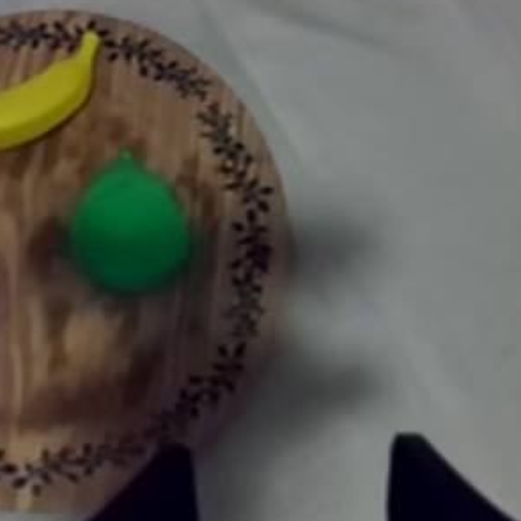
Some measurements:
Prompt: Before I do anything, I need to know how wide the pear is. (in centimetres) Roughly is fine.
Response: 7 cm.

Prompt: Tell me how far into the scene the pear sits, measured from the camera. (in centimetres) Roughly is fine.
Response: 34 cm.

